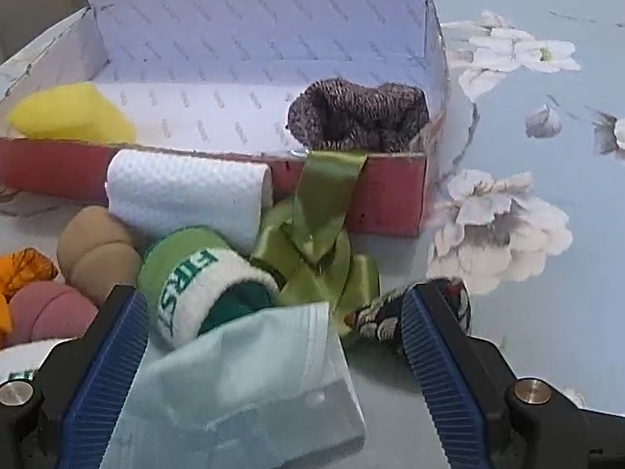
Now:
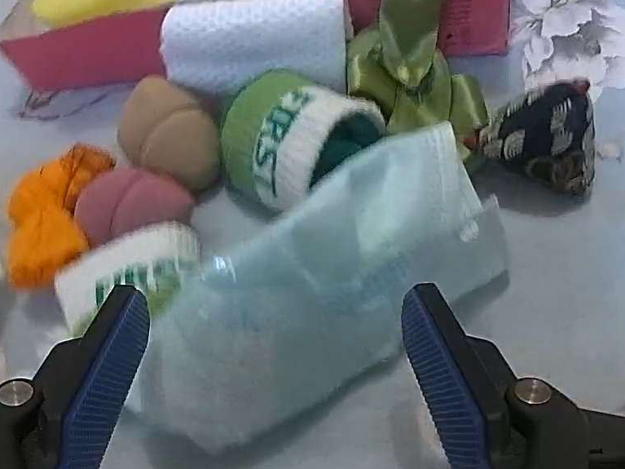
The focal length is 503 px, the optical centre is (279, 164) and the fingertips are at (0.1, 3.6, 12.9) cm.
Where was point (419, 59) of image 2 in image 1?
[324, 237]
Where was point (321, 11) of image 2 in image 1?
[243, 182]
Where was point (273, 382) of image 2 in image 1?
out of view
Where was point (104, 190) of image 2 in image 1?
[38, 293]
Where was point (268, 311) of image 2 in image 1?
[133, 432]
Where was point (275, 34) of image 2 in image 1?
[200, 195]
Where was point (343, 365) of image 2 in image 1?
out of view
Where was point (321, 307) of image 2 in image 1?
[178, 439]
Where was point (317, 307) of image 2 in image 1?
[175, 438]
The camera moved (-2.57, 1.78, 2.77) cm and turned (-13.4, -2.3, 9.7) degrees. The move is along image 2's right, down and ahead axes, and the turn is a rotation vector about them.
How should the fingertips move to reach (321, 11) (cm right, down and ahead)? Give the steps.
Match in image 1: (243, 182)
Lens distortion: small
With the camera's turn undone = (243, 182) rotated by (13.4, 2.3, -9.7) degrees = (256, 68)
Disparity in x = 256 - 321 = -65 px
Pixels from centre = 256 - 279 = -23 px
Depth = (focal length * move right - pixels from centre * move ahead) / disparity = (503 * (-2.57) - (-23) * 2.77) / (-65) = (-1292.71 - (-63.71)) / (-65) = -1229 / (-65) = 18.9 cm
Right of the camera ≈ 1.6 cm
Down from the camera ≈ -6.0 cm
Offset = (right, down, depth) - fingertips = (1.6, -6.0, 18.9) - (0.1, 3.6, 12.9) = (1.5, -9.6, 6.0) cm
Between the fingers? no
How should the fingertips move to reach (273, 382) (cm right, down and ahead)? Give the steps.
Match in image 1: out of view, so can't triangulate
Estimated depth ≈ 13.1 cm
Right of the camera ≈ -0.2 cm
Down from the camera ≈ 6.1 cm
Offset = (right, down, depth) - fingertips = (-0.2, 6.1, 13.1) - (0.1, 3.6, 12.9) = (-0.3, 2.5, 0.2) cm
Between the fingers? no
